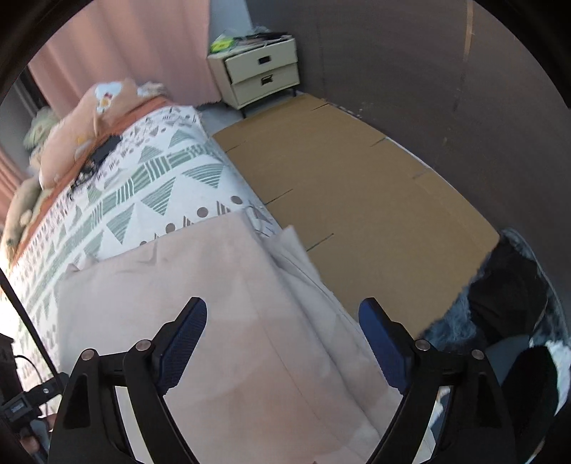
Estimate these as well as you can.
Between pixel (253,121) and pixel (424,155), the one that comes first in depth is pixel (424,155).
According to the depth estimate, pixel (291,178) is 0.886 metres from the camera.
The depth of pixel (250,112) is 1.190 metres.
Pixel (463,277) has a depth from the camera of 0.599 metres.
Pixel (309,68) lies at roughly 1.077 metres from the camera.
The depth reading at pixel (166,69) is 0.918 metres.
